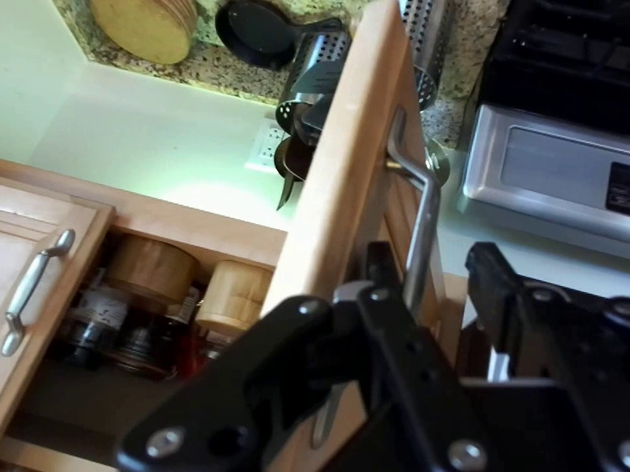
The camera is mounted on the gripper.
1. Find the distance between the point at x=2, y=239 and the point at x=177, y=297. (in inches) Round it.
7 inches
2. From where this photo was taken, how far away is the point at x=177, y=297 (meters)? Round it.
0.56 meters
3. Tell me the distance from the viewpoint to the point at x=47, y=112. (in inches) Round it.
38 inches
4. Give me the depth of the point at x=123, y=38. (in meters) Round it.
0.95 meters
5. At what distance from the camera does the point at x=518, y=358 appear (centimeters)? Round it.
12 centimeters
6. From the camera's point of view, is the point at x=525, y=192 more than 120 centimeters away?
nope
